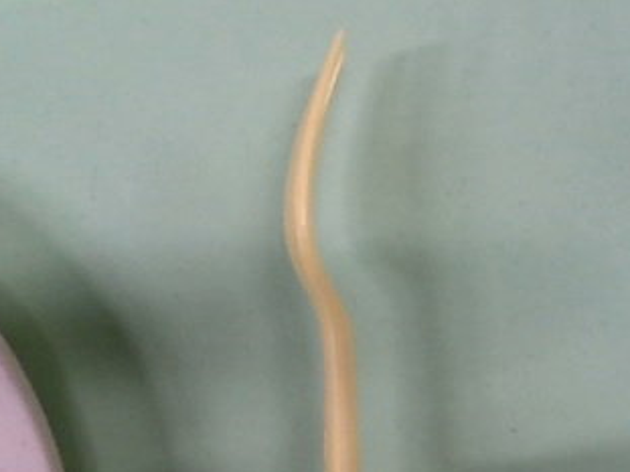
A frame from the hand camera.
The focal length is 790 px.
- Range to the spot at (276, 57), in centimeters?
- 18.4 cm
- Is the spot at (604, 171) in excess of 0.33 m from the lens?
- no
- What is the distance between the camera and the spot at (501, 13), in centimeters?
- 17.2 cm
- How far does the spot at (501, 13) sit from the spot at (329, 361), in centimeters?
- 8.5 cm
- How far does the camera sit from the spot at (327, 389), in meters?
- 0.167 m
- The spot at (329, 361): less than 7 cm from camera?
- no
